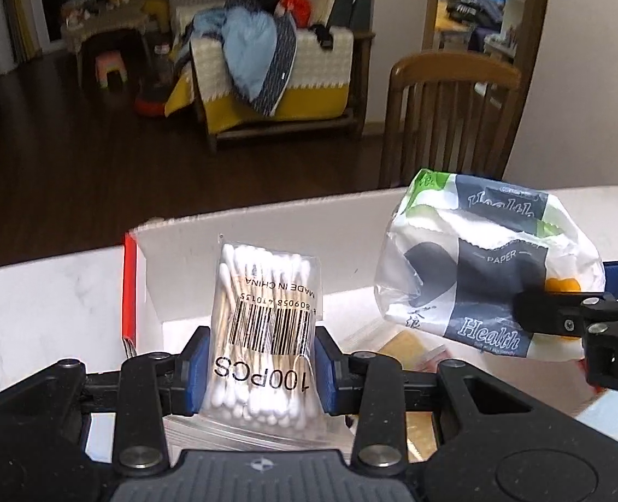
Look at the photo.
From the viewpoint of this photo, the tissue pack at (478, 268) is 0.17 meters away.
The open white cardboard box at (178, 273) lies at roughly 0.31 meters from the camera.
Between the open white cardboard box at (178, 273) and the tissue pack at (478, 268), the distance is 0.23 meters.
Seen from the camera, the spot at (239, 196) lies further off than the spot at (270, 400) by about 1.53 meters.
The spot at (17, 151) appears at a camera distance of 1.93 meters.
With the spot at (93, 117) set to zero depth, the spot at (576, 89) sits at -1.38 meters.
